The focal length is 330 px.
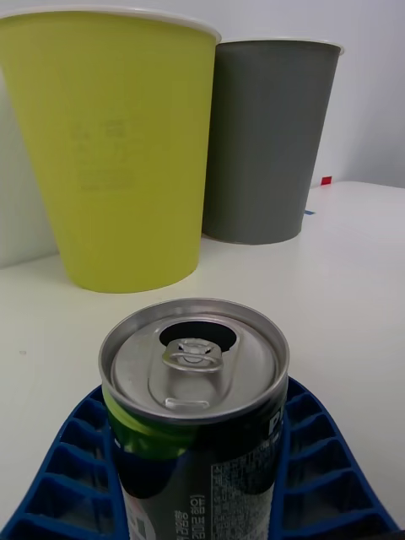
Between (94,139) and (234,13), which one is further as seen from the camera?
(234,13)

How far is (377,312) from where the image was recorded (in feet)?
0.965

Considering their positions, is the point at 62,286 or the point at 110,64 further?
the point at 62,286

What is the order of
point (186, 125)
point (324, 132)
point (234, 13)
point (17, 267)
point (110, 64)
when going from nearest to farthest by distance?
point (110, 64)
point (186, 125)
point (17, 267)
point (234, 13)
point (324, 132)

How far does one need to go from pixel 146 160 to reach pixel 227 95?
0.159 m

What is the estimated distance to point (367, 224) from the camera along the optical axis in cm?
51.9

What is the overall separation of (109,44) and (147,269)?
7.60 inches

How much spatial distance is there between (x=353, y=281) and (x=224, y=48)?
0.941 feet

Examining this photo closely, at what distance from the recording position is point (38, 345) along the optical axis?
0.271 meters

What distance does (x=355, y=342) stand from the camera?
0.258 metres

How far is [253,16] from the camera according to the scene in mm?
508

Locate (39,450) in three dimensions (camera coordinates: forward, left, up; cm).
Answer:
(18.3, 9.0, -9.9)

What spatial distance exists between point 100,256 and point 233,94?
23.6cm

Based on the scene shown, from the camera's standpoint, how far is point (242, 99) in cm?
37.3

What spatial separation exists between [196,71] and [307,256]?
24.6cm

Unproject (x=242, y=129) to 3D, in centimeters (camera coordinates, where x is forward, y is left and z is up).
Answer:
(39.0, -4.9, 16.8)

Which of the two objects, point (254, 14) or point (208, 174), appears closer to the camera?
point (208, 174)

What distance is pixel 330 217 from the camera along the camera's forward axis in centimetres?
55.8

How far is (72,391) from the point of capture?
222mm

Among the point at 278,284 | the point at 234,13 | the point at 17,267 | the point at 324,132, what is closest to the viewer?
the point at 278,284

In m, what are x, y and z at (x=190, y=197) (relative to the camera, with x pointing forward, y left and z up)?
(0.334, 0.011, 0.075)

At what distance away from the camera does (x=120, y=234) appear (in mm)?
316

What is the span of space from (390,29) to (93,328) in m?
0.880
